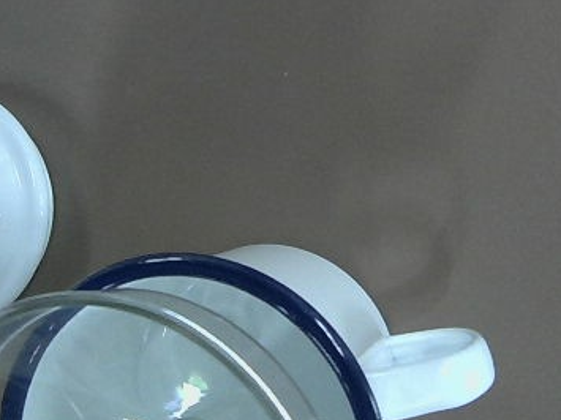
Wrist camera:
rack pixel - No rack in view.
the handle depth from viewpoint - 21.3 centimeters.
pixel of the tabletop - x=435, y=32
